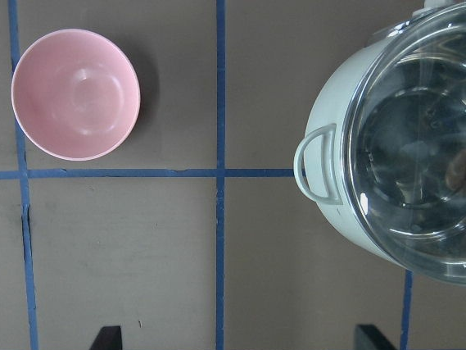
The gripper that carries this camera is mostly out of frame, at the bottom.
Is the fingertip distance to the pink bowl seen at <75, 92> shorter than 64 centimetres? yes
